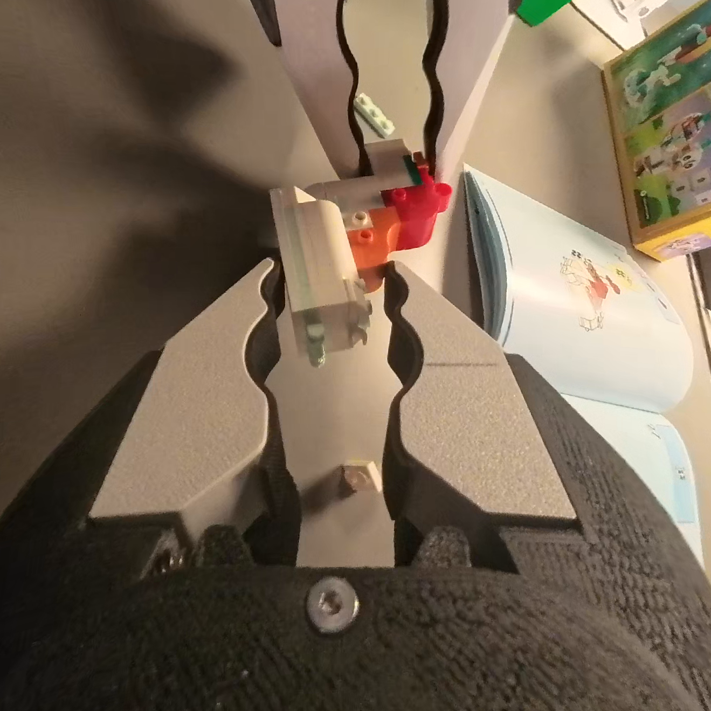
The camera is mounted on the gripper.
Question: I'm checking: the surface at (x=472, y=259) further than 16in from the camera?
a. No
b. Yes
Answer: a

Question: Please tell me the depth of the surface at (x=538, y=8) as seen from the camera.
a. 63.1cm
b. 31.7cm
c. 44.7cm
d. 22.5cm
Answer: b

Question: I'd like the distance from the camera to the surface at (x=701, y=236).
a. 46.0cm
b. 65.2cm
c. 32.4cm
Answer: c

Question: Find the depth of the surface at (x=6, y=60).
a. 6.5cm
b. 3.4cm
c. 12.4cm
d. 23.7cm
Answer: c

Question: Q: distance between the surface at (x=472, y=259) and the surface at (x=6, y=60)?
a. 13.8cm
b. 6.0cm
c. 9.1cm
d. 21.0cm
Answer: d

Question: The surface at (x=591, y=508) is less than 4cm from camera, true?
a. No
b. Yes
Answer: a

